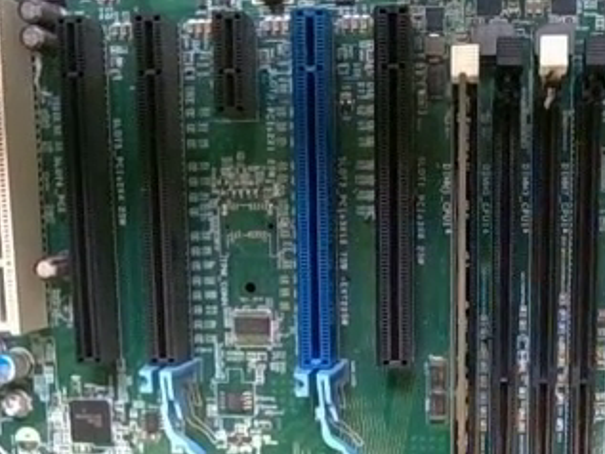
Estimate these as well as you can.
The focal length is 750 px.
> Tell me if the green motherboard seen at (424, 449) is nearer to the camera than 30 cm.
yes
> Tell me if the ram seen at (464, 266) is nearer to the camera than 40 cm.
yes
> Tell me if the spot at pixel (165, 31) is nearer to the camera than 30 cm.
yes
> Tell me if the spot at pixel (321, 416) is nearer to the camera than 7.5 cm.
no
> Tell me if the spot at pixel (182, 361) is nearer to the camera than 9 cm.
no
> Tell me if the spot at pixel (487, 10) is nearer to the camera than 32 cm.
yes
